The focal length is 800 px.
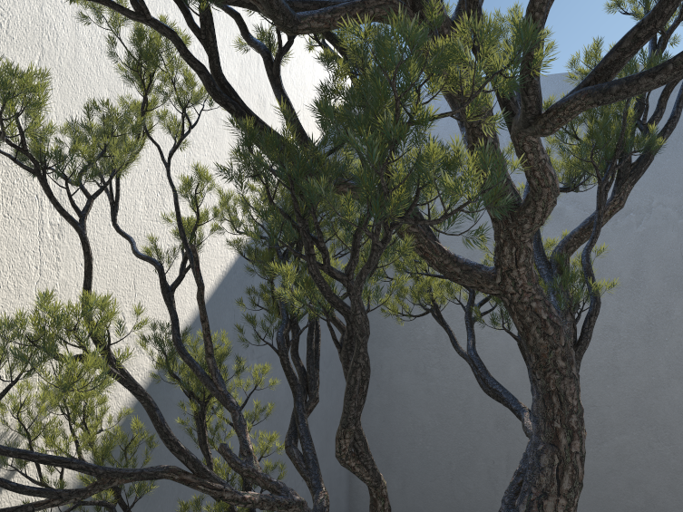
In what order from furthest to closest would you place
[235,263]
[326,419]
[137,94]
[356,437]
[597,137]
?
[326,419] → [235,263] → [137,94] → [597,137] → [356,437]

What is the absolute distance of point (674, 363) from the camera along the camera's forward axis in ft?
14.7

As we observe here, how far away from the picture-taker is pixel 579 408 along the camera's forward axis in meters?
1.93

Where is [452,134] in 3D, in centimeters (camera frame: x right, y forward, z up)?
(70, 512, 76)

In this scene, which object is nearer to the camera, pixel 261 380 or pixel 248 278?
pixel 261 380

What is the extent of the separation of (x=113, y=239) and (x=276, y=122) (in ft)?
5.03

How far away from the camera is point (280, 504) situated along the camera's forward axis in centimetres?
205

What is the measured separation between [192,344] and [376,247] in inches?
57.3

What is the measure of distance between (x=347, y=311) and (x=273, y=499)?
65 centimetres

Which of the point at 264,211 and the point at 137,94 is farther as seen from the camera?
the point at 137,94

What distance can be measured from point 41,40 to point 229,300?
59.2 inches

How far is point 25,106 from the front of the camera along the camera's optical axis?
164 centimetres

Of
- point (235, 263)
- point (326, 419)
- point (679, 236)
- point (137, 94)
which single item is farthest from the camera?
point (326, 419)

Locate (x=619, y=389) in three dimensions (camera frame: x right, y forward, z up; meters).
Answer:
(1.61, 4.58, -0.77)

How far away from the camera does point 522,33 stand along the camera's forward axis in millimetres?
1149

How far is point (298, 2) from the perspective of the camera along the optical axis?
62.4 inches

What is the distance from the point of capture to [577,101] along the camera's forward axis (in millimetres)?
1349

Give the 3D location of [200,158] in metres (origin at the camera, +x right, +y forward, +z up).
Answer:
(-0.64, 3.70, 0.44)

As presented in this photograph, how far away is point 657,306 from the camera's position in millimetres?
4544

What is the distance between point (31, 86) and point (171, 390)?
79.0 inches

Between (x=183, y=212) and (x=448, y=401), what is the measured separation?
225cm

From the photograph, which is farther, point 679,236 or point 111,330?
point 679,236

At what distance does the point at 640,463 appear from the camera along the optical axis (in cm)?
449
